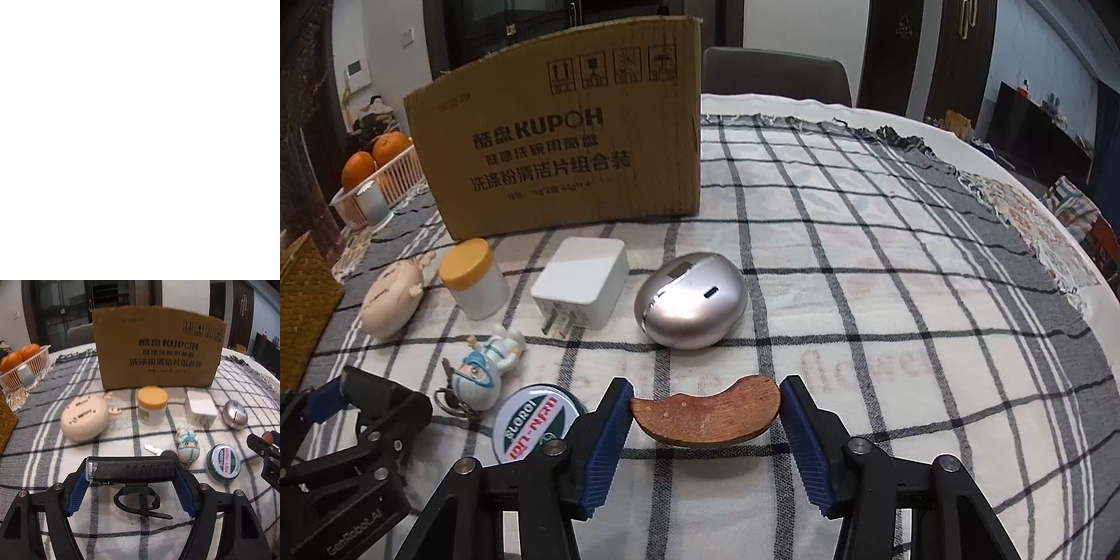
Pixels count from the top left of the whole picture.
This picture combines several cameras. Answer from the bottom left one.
What distance separates the key at column 152, row 449 from the black bike light at column 131, row 469 in m? Leave out the unit. 0.069
How long would a straight line from pixel column 30, row 489 to pixel column 138, row 415 be in m? Leave out the unit. 0.185
How far is pixel column 138, row 415 from me, looking through this camera in m? Leave out the unit. 0.191
How far apart are pixel column 149, row 385 and pixel column 203, row 385 in real space, point to point in m? Leave out the unit. 0.117
Given the key at column 152, row 449 and the black bike light at column 131, row 469, return the one farther from the camera. key
